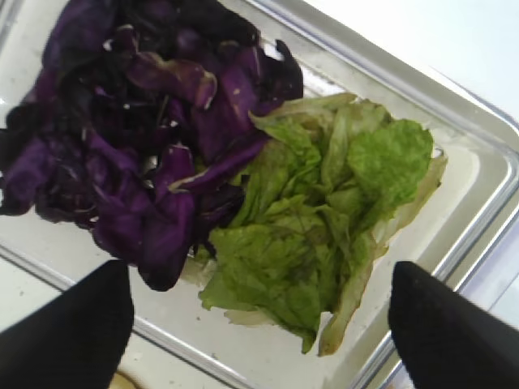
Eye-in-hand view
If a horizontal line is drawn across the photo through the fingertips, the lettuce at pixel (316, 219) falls above it.
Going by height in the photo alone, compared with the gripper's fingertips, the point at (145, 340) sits lower.
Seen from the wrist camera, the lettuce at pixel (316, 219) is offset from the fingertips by 23 mm right.
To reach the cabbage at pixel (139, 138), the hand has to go left.
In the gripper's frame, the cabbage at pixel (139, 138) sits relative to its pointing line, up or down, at 30 mm up.
